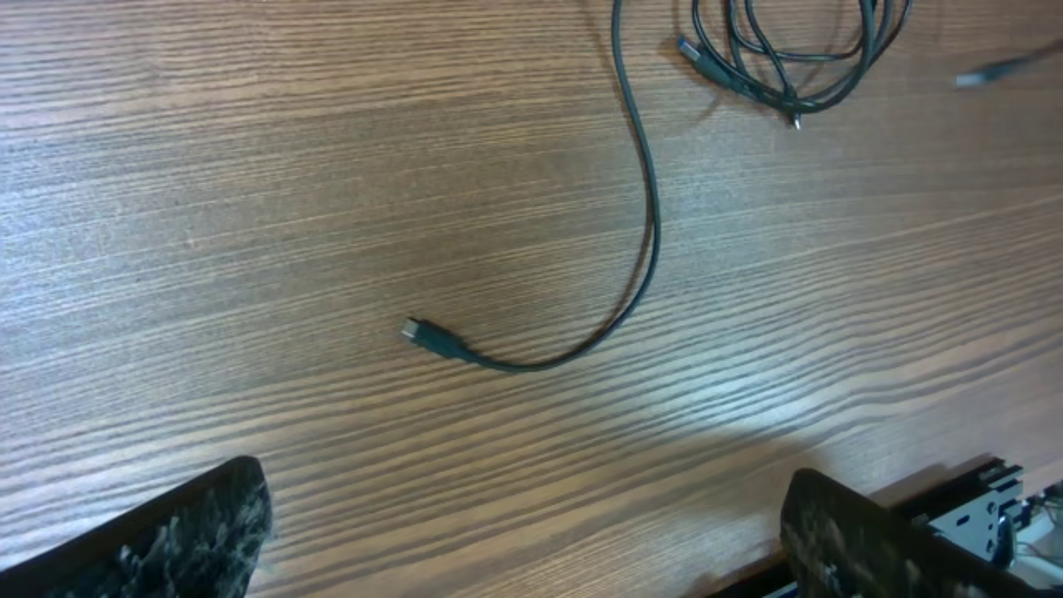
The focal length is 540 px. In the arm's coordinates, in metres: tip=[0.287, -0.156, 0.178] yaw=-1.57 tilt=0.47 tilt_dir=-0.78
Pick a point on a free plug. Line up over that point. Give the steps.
Free plug: at (426, 338)
Where the gripper would land: (404, 318)
Offset right in the picture ≈ 0.010 m
Offset up in the picture ≈ -0.009 m
Picture right, in the arm's axes = (cos(yaw), sin(yaw)) = (cos(-1.57), sin(-1.57)) = (0.001, -1.000)
Picture up, in the arm's axes = (-sin(yaw), cos(yaw)) = (1.000, 0.001)
Move = offset right × picture right + offset up × picture up = 0.010 × (0.001, -1.000) + (-0.009) × (1.000, 0.001) = (-0.009, -0.010) m
Goal = tip + move = (0.287, -0.156) + (-0.009, -0.010) = (0.278, -0.166) m
Distance to move = √((-0.009)² + (-0.010)²) = 0.013 m
Lined up to begin with (within 0.02 m)? 0.013 < 0.02, so yes
